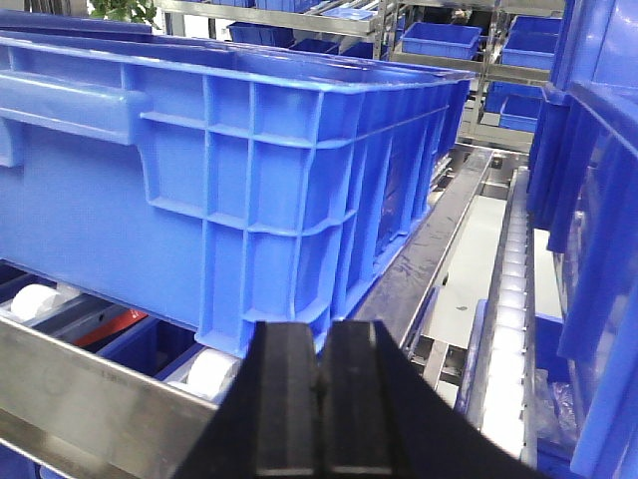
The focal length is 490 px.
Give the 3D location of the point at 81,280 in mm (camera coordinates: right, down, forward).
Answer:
(-160, 39, 332)

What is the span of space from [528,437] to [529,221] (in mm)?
428

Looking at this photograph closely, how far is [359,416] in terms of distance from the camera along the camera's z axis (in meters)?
0.080

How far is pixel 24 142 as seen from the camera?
1.018 ft

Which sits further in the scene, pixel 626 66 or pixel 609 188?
pixel 626 66

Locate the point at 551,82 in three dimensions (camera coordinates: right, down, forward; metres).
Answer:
(0.336, -0.201, 0.704)

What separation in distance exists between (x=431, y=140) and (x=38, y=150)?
1.193 feet

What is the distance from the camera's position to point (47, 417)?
27.6cm

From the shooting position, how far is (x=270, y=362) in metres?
0.094

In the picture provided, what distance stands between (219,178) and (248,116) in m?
0.040

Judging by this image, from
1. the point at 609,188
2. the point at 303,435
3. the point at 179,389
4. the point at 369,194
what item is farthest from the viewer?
the point at 369,194

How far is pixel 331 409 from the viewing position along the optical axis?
0.081 meters

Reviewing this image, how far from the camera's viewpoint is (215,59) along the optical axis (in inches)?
25.45

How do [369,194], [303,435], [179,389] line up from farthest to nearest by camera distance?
[369,194]
[179,389]
[303,435]

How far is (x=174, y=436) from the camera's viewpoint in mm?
240

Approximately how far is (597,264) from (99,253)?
31.2 centimetres

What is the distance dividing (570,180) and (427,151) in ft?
0.506

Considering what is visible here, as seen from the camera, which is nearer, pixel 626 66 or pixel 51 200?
pixel 51 200

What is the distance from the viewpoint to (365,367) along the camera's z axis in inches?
3.66

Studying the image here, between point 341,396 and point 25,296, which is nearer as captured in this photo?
point 341,396

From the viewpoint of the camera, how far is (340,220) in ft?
0.957

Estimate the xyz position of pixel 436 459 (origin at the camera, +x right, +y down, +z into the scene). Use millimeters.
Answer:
(16, 32, 65)
